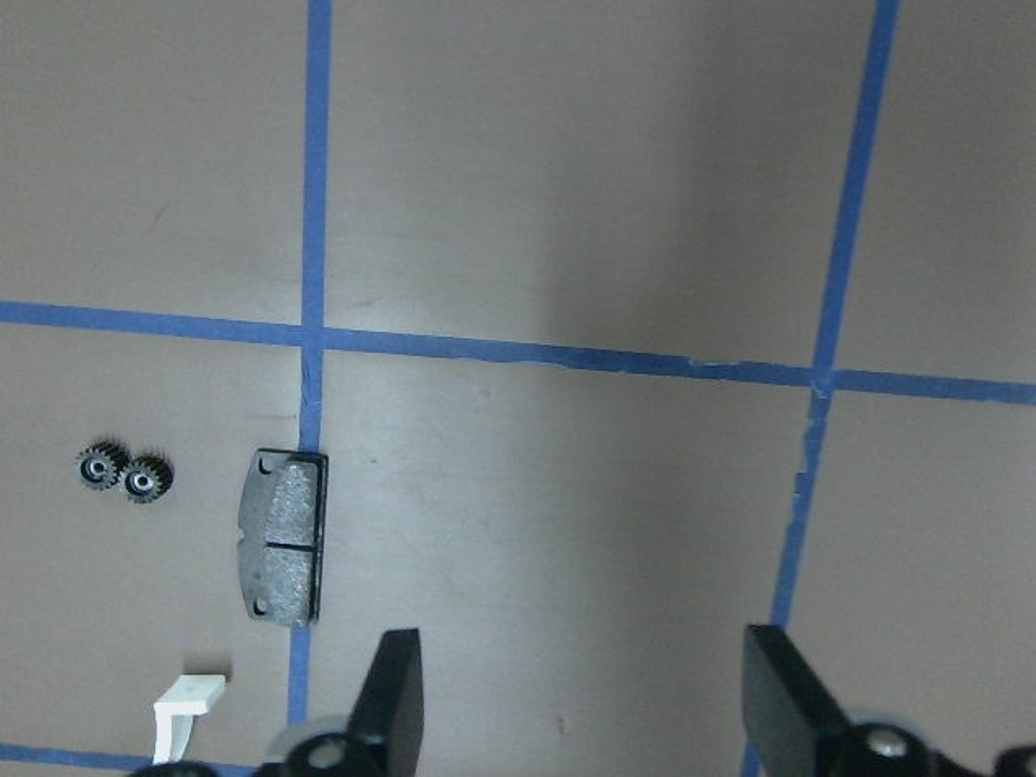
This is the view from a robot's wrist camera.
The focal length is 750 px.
Question: How long would the block be if I held it up to a ruler in m?
Answer: Best guess, 0.090 m.

Question: What does the block measure across in m?
Answer: Approximately 0.042 m.

Question: In three-dimensional space, how far apart are the block at (285, 534) and the gears at (125, 473) in m?
Answer: Close to 0.081 m.

